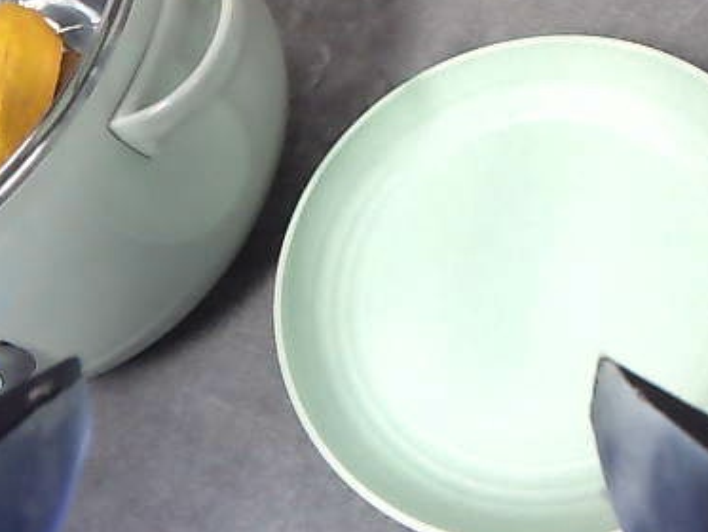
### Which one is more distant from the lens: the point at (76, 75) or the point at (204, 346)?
the point at (204, 346)

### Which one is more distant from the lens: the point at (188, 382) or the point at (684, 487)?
the point at (188, 382)

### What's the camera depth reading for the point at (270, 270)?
400 millimetres

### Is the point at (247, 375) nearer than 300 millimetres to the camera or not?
no

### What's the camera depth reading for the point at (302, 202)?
371 millimetres

